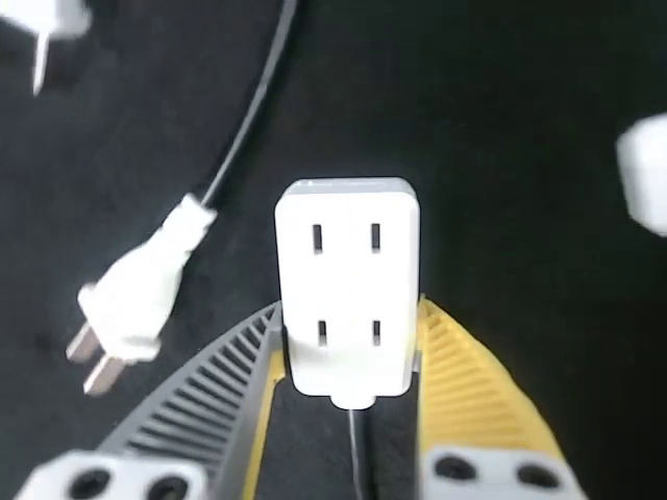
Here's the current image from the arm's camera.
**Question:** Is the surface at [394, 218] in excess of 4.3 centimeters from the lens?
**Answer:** yep

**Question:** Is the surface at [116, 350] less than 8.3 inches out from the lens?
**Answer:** yep

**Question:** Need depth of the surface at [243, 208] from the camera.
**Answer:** 12 centimeters

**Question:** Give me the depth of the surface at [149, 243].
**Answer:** 11 centimeters

